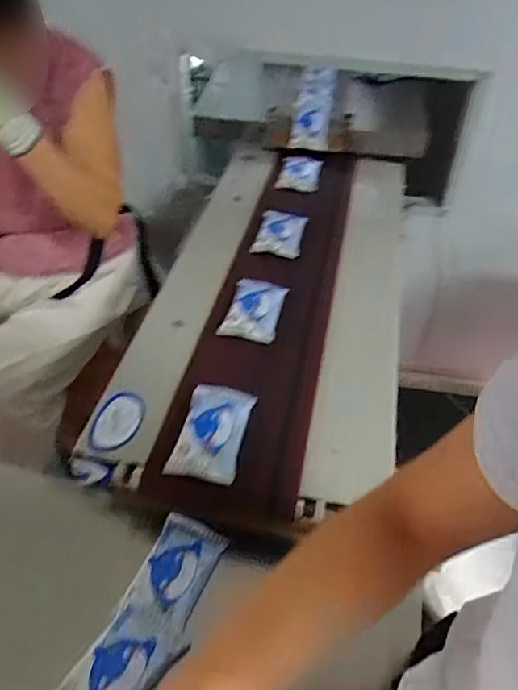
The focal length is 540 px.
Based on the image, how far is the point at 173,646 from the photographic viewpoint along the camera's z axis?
2.001 ft

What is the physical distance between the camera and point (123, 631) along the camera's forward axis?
2.022ft

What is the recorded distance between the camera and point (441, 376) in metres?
1.89

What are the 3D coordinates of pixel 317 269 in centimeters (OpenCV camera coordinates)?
(13.5, -17.4, 125.0)

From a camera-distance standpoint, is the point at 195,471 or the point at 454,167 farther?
the point at 454,167

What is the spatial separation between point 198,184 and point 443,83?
0.73m

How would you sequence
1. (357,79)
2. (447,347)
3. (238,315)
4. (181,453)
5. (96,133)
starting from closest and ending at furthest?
1. (181,453)
2. (238,315)
3. (96,133)
4. (357,79)
5. (447,347)

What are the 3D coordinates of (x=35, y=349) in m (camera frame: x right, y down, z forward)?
(-0.436, 0.009, 1.058)

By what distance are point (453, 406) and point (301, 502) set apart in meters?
1.21

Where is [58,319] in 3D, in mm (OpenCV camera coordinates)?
(-413, -52, 1115)

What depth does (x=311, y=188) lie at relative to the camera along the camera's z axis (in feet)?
4.16

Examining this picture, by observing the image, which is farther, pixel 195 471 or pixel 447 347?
pixel 447 347

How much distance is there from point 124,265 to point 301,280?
1.298 feet

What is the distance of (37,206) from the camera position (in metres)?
1.01

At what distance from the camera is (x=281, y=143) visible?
1.45 m

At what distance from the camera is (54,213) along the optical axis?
101.4 centimetres

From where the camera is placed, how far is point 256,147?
1.40 meters

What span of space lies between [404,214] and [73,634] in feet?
4.08

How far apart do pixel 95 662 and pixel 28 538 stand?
405 millimetres

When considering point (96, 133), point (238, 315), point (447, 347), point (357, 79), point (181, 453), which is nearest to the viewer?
point (181, 453)

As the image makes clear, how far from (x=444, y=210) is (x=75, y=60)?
3.419 ft

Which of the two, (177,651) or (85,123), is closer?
(177,651)

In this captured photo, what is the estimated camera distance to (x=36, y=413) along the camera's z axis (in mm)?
1045
